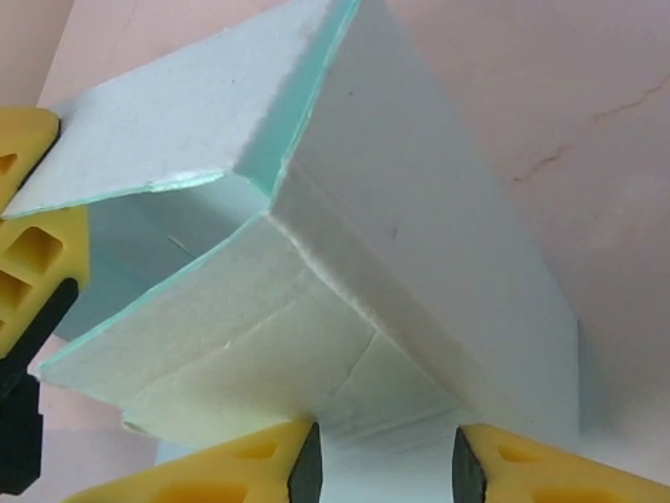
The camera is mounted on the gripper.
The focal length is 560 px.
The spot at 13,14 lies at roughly 0.63 meters from the camera.
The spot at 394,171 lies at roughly 0.08 meters from the camera.
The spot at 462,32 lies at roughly 0.19 meters from the camera.
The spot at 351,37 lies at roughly 0.08 meters from the camera.
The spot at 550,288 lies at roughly 0.13 meters from the camera.
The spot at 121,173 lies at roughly 0.09 meters from the camera.
